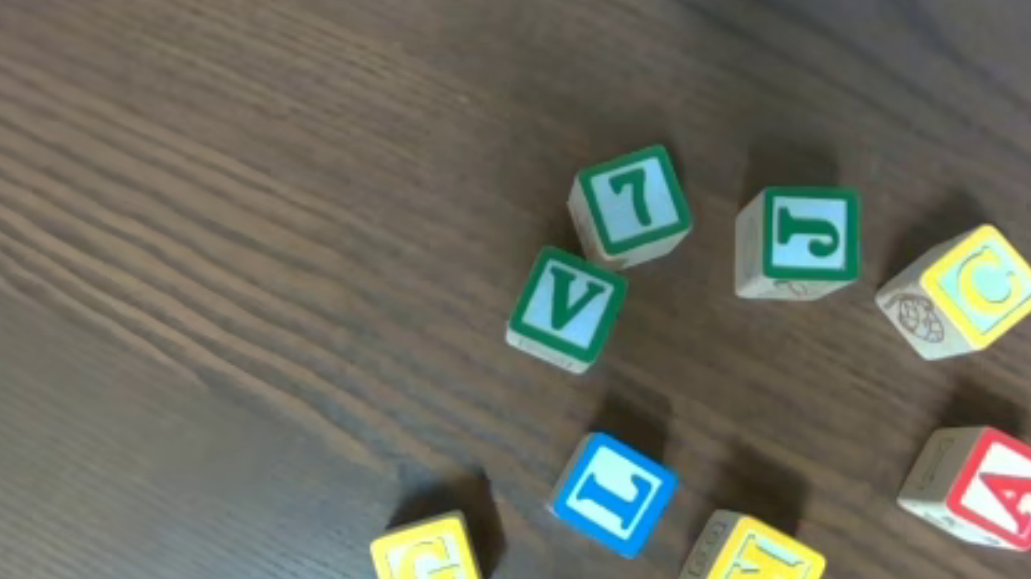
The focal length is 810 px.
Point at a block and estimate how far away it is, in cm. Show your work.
Location: (982, 483)
Edges: (959, 536), (1009, 436)
Span in pixels = √((1009 − 959)² + (536 − 436)²) = 112 px
Physical span ≈ 3.5 cm
Depth = focal length × physical span / span in pixels = 810 × 3.5 / 112 = 25.3 cm
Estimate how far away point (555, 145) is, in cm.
29.2
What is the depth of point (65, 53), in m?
0.31
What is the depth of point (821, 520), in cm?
27.8
